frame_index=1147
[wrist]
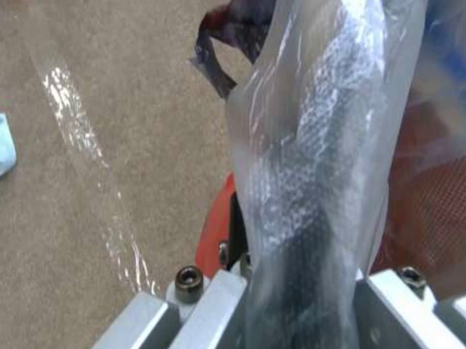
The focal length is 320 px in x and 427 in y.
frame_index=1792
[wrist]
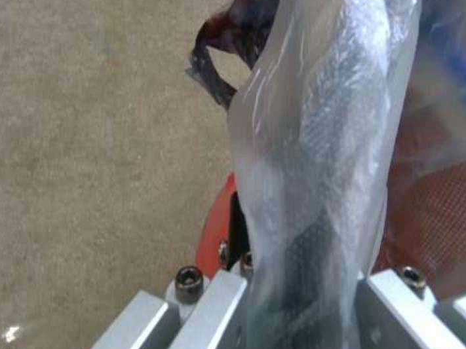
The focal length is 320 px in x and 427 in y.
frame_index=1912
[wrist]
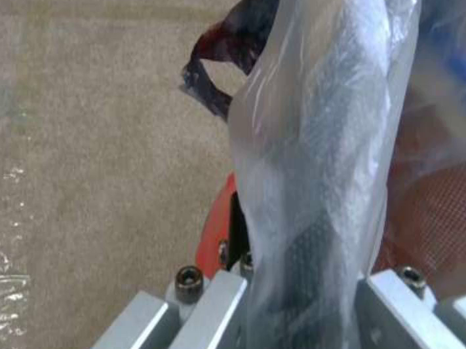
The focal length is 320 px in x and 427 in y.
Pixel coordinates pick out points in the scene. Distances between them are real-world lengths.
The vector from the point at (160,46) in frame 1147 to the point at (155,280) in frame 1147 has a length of 32.2 centimetres.
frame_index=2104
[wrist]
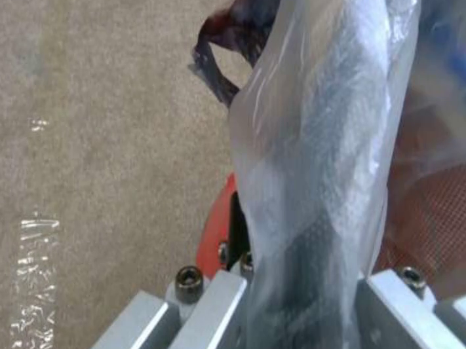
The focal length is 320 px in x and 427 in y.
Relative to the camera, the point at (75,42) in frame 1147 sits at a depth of 54.7 centimetres.
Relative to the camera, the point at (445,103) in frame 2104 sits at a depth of 17.5 centimetres.
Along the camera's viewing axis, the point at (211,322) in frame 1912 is 7.9 centimetres out.
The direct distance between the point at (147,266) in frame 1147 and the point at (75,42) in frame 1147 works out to 31.3 centimetres.
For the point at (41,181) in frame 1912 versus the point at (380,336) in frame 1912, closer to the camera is the point at (380,336) in frame 1912.
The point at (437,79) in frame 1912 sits 16.7 centimetres from the camera.
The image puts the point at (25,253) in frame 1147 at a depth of 42.2 centimetres.
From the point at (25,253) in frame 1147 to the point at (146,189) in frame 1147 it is 16.6 centimetres.
